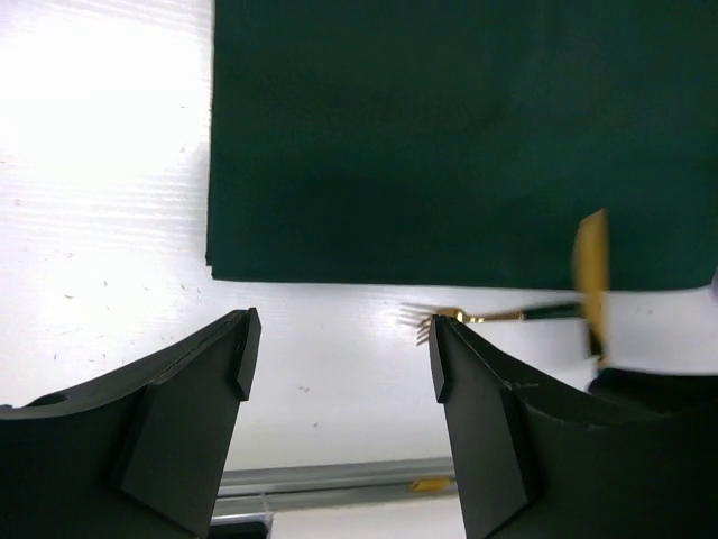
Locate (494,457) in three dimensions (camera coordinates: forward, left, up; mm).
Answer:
(87, -27, -37)

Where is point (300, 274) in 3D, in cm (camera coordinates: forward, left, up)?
(32.6, 4.3, -0.1)

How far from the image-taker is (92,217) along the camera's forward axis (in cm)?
29.2

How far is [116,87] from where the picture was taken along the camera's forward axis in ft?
0.885

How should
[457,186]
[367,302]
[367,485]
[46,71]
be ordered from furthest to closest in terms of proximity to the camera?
[367,485], [367,302], [457,186], [46,71]

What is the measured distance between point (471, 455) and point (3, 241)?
1.055ft

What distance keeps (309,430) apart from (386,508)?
0.128m

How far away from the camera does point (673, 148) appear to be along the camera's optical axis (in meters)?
0.371

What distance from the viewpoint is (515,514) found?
0.250 feet

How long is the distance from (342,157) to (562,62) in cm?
18.0

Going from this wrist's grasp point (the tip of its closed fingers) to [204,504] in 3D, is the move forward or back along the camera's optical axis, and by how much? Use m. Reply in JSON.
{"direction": "back", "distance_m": 0.040}

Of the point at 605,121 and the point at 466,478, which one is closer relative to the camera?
the point at 466,478

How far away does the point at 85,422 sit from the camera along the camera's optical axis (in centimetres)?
6.2

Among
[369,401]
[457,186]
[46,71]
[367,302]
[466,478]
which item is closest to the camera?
[466,478]

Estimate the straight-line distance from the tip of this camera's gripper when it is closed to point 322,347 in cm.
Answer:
22.3

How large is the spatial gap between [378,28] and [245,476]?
0.378 metres

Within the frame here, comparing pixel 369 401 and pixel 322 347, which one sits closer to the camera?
pixel 322 347

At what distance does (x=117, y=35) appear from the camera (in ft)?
0.857

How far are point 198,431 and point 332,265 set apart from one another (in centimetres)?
23.1

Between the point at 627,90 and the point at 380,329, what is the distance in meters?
0.274

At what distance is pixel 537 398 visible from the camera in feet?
0.258

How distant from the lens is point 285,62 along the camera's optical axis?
28.0cm

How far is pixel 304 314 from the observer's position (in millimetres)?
353

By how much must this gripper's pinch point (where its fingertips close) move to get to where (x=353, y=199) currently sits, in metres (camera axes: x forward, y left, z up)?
(0.170, -0.002, 0.070)

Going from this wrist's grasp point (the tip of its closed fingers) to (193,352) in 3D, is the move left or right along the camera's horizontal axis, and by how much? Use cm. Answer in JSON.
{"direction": "left", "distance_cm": 3.4}

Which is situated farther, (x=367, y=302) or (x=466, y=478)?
(x=367, y=302)

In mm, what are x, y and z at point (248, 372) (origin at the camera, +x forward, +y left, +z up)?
(150, 38, -34)
